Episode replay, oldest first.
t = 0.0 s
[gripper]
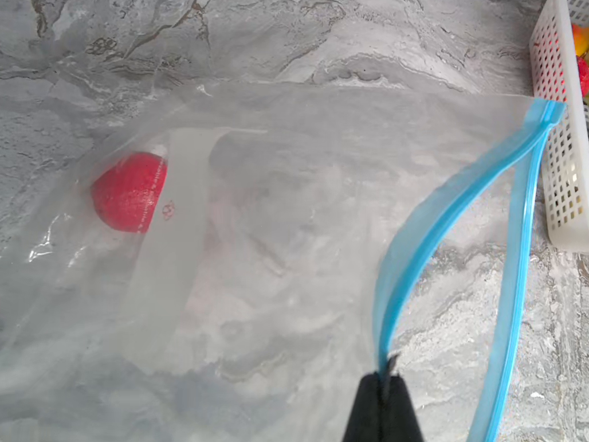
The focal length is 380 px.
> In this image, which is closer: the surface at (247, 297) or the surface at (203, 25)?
The surface at (247, 297), by the look of it.
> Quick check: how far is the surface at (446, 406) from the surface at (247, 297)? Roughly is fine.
Roughly 20 cm in a straight line.
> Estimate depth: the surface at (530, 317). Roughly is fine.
About 36 cm.
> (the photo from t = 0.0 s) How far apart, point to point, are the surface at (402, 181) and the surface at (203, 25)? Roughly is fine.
Somewhere around 25 cm.
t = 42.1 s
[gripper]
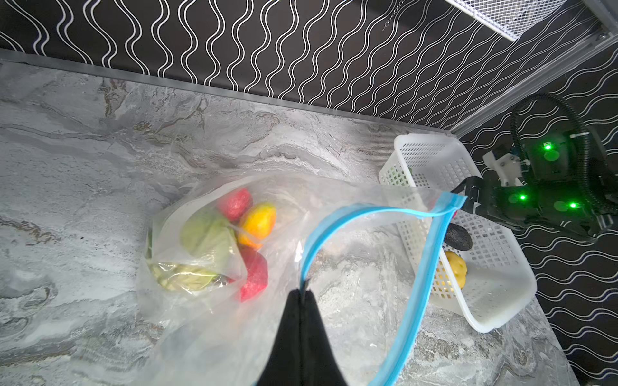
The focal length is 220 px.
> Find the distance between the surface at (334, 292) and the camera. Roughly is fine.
That's 37 cm.
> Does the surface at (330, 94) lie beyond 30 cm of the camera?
yes
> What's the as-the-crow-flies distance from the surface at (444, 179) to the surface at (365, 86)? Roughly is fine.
The distance is about 31 cm.
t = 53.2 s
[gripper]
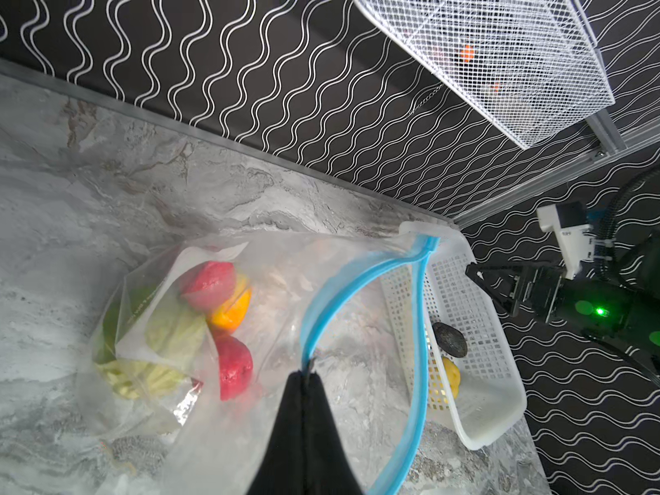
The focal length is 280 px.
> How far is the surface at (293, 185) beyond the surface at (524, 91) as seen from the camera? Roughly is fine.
19 cm.
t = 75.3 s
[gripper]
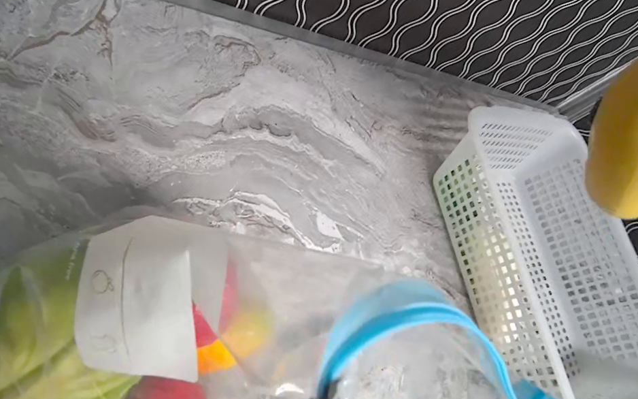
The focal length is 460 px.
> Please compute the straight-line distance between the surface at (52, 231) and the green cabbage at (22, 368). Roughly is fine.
Straight line: 11 cm.
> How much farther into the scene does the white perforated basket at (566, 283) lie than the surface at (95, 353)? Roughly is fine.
Depth difference is 42 cm.
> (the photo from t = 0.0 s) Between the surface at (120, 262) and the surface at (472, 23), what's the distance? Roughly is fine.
46 cm or so.
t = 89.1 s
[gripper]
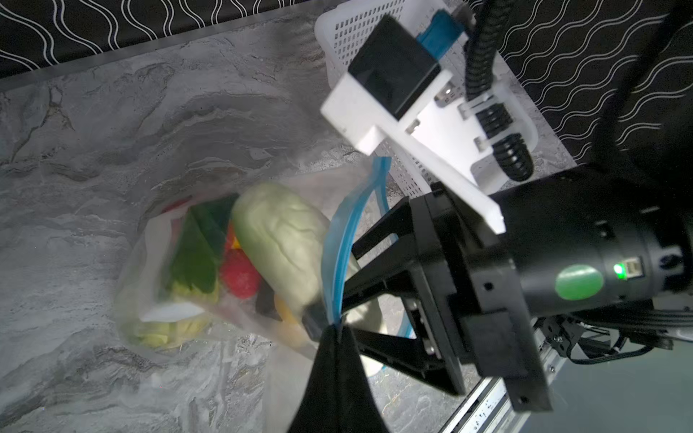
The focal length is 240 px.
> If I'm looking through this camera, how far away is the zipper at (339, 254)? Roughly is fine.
11 cm, roughly.
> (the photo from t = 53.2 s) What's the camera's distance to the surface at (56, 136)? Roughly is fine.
Somewhere near 31 cm.
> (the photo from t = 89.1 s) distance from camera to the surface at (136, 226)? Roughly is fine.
Roughly 33 cm from the viewpoint.
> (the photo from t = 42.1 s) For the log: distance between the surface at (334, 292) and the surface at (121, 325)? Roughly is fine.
29 cm
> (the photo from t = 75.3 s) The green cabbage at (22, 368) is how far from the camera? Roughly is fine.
About 25 cm from the camera.
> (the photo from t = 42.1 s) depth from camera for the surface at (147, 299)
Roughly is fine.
Maybe 27 cm.
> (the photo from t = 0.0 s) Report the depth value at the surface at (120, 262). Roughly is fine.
The surface at (120, 262) sits about 35 cm away.
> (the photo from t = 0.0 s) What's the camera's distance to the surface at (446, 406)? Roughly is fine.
The depth is 34 cm.
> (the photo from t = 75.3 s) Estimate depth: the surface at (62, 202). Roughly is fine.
Roughly 34 cm.
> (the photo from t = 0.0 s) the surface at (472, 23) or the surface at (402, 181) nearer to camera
The closer one is the surface at (402, 181).
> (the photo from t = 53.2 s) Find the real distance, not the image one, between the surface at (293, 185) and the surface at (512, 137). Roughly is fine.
Just about 36 cm.
